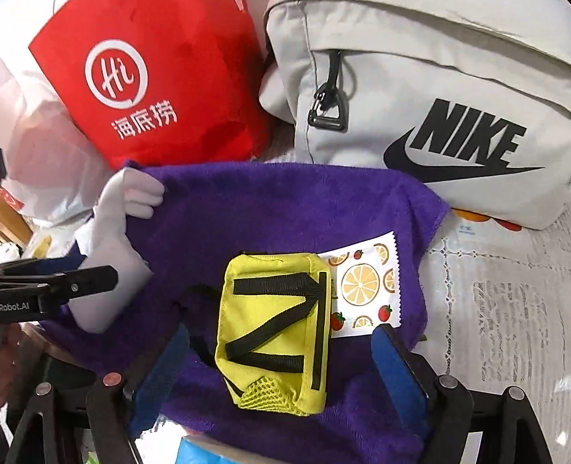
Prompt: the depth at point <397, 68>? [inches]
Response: Along the camera's viewing axis, point <397, 68> is 5.8 inches out.

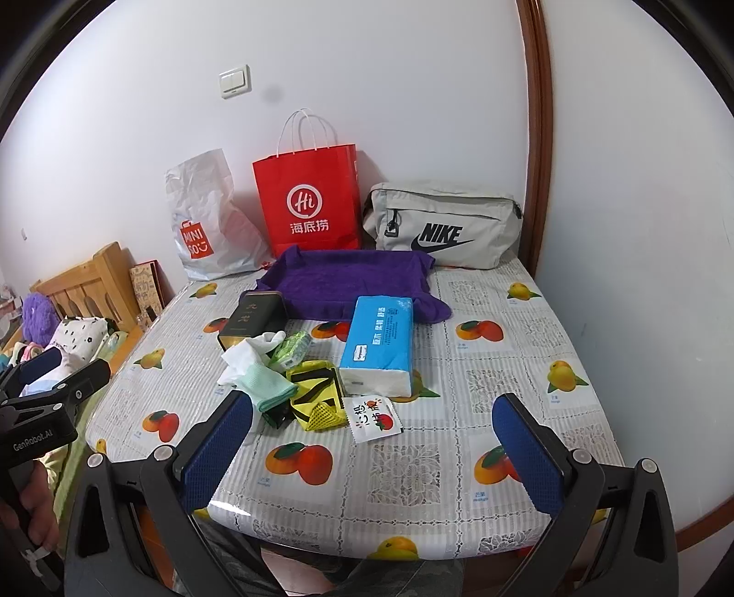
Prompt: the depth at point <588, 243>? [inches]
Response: Along the camera's viewing axis, point <588, 243> is 19.3 inches out.

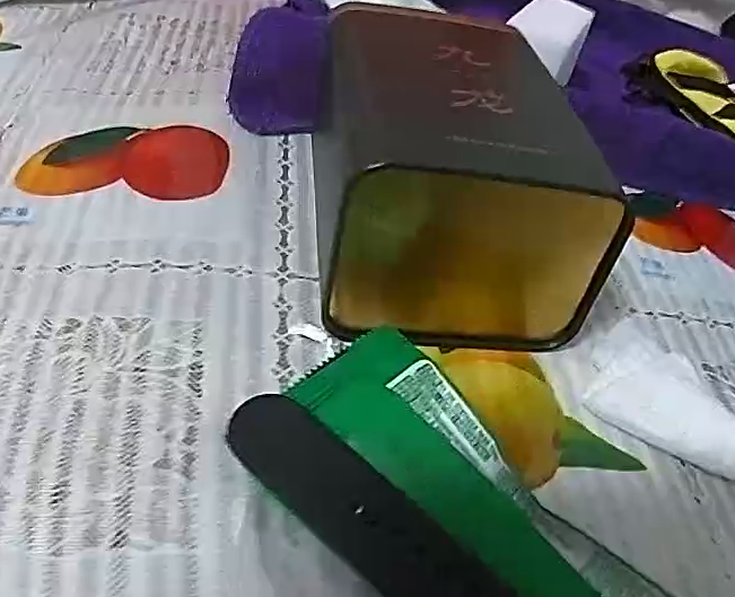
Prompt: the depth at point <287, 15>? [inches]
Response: Along the camera's viewing axis, point <287, 15> is 10.6 inches out.

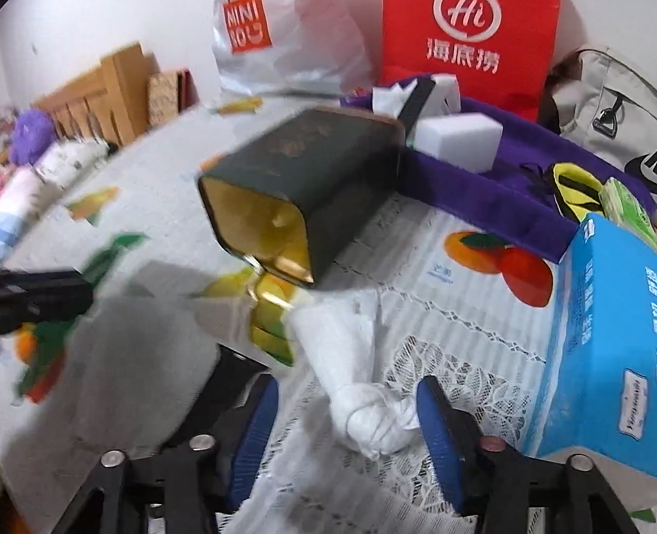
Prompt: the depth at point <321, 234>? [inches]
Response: Along the camera's viewing axis, point <321, 234> is 6.4 inches out.

